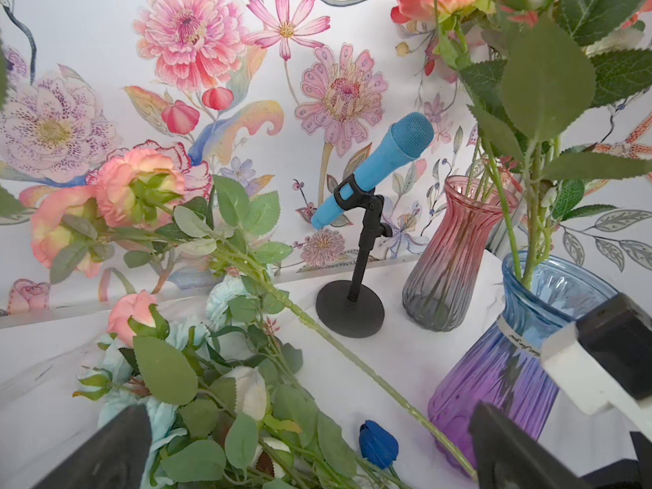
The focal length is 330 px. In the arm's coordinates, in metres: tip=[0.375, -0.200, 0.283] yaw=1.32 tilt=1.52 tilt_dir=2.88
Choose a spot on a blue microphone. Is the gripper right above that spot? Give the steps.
Blue microphone: pixel (409, 137)
Where the gripper would land: below the picture
Offset right in the picture ≈ 0.111 m
Offset up in the picture ≈ 0.319 m
Picture right, in the arm's axes = (cos(yaw), sin(yaw)) = (cos(1.32), sin(1.32)) = (0.248, 0.969)
Picture up, in the arm's axes = (-sin(yaw), cos(yaw)) = (-0.969, 0.248)
Move = offset right · picture right + offset up · picture up = 0.111 · (0.248, 0.969) + 0.319 · (-0.969, 0.248) = (-0.282, 0.187) m
Target = tip + move = (0.375, -0.200) + (-0.282, 0.187) = (0.093, -0.013) m
Length of the move = √((-0.282)² + 0.187²) = 0.338 m
Lined up (within 0.02 m)? 0.338 ≥ 0.02, so no
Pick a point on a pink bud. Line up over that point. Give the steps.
Pink bud: pixel (219, 98)
Where the gripper would land: below the picture
Offset right in the picture ≈ -0.119 m
Offset up in the picture ≈ 0.397 m
Picture right, in the arm's axes = (cos(yaw), sin(yaw)) = (cos(1.32), sin(1.32)) = (0.248, 0.969)
Picture up, in the arm's axes = (-sin(yaw), cos(yaw)) = (-0.969, 0.248)
Move = offset right · picture right + offset up · picture up = -0.119 · (0.248, 0.969) + 0.397 · (-0.969, 0.248) = (-0.414, -0.017) m
Target = tip + move = (0.375, -0.200) + (-0.414, -0.017) = (-0.039, -0.217) m
Length of the move = √((-0.414)² + (-0.017)²) = 0.414 m
Already lined up (within 0.02 m)? 0.414 ≥ 0.02, so no
